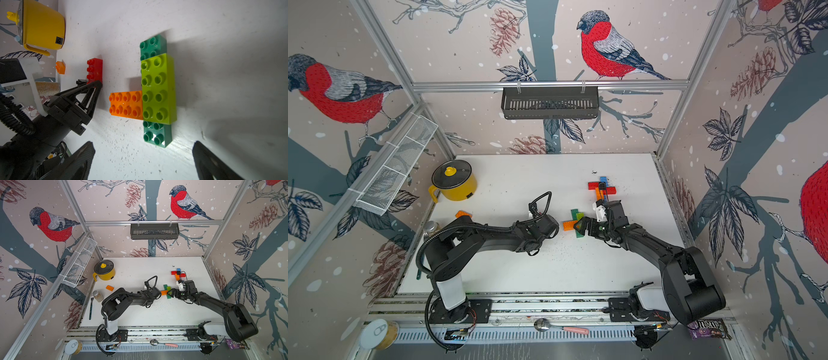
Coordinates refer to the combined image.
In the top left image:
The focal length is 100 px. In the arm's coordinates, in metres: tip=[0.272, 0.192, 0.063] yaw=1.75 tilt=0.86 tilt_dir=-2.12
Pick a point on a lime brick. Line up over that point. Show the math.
Lime brick: pixel (159, 88)
Spot straight below the gripper: (159, 137)
Error right in the picture ≈ 0.008 m
Error up in the picture ≈ 0.051 m
Picture right, in the arm's axes = (cos(yaw), sin(yaw)) = (cos(1.75), sin(1.75)) = (-0.178, 0.984)
Picture up, in the arm's axes = (-sin(yaw), cos(yaw)) = (-0.984, -0.178)
Move = error right × picture right + error up × picture up = 0.008 × (-0.178, 0.984) + 0.051 × (-0.984, -0.178) = (-0.052, -0.001) m
New position = tip + move = (0.272, 0.192) + (-0.052, -0.001) = (0.220, 0.191) m
Length of the move = √((-0.052)² + (-0.001)²) = 0.052 m
Already lined up (within 0.02 m)? 0.052 ≥ 0.02, so no
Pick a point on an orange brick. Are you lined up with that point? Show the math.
Orange brick: pixel (126, 103)
Spot straight below the gripper: (159, 137)
Error right in the picture ≈ -0.044 m
Error up in the picture ≈ 0.034 m
Picture right, in the arm's axes = (cos(yaw), sin(yaw)) = (cos(1.75), sin(1.75)) = (-0.178, 0.984)
Picture up, in the arm's axes = (-sin(yaw), cos(yaw)) = (-0.984, -0.178)
Move = error right × picture right + error up × picture up = -0.044 × (-0.178, 0.984) + 0.034 × (-0.984, -0.178) = (-0.026, -0.049) m
New position = tip + move = (0.272, 0.192) + (-0.026, -0.049) = (0.246, 0.143) m
Length of the move = √((-0.026)² + (-0.049)²) = 0.055 m
Lined up (within 0.02 m)? 0.055 ≥ 0.02, so no
